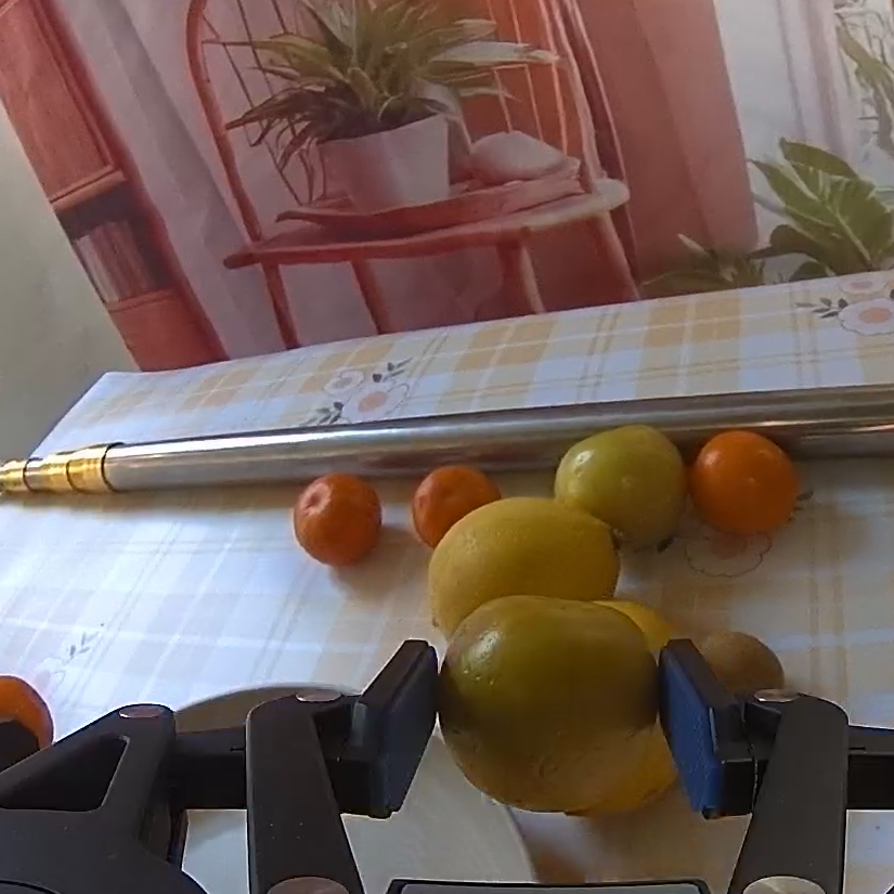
In image terms, the vertical direction the plate near x=450, y=834 must move to reach the orange near x=738, y=482 is up.
The horizontal direction the orange near x=738, y=482 must move in the image to reach the plate near x=450, y=834 is left.
